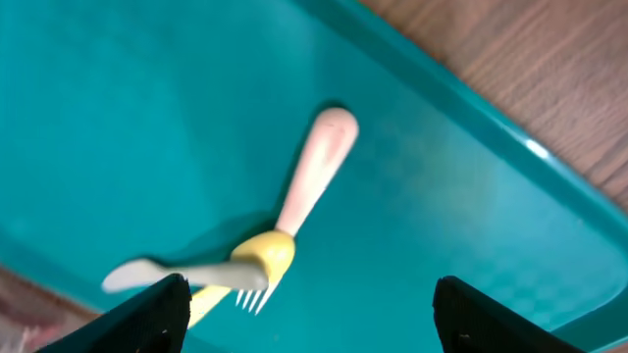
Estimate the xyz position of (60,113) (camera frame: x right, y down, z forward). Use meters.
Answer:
(-0.154, -0.038, 0.194)

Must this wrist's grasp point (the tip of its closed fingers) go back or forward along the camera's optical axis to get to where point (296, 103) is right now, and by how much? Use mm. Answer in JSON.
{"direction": "forward", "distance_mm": 73}

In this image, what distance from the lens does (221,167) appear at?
195 millimetres

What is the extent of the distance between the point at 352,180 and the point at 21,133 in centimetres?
21.7

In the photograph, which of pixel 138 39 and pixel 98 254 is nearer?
pixel 138 39

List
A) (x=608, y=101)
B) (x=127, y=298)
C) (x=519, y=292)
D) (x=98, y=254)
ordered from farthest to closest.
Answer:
1. (x=127, y=298)
2. (x=98, y=254)
3. (x=519, y=292)
4. (x=608, y=101)

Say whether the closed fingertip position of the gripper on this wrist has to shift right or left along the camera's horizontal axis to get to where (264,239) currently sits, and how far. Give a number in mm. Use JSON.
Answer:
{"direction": "left", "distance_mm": 29}

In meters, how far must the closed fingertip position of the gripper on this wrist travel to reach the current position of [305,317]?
0.174

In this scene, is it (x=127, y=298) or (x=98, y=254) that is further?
(x=127, y=298)

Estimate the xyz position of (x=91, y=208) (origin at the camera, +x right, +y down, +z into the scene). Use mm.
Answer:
(-159, 24, 229)

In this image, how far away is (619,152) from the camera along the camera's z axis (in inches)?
6.19

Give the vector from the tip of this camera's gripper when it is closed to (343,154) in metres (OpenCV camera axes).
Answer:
(0.018, -0.046, 0.076)

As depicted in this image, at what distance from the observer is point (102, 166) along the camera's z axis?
20.9 cm

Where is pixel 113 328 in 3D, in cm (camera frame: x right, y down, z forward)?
(-3.8, 3.0, 6.1)

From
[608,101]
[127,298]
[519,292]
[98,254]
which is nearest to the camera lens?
[608,101]

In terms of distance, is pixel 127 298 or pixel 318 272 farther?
pixel 127 298

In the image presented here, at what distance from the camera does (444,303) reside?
89 millimetres

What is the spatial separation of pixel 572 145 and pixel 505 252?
72 millimetres

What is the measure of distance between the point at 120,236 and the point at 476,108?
0.251 metres

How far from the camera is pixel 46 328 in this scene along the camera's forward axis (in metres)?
0.280

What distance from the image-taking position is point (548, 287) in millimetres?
200

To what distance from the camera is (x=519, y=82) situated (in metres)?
0.149

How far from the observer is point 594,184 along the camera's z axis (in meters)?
0.167

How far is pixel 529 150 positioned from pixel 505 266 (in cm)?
8.1

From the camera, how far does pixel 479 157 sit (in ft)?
0.546

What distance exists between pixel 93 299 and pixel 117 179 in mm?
126

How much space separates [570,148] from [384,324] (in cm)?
16.8
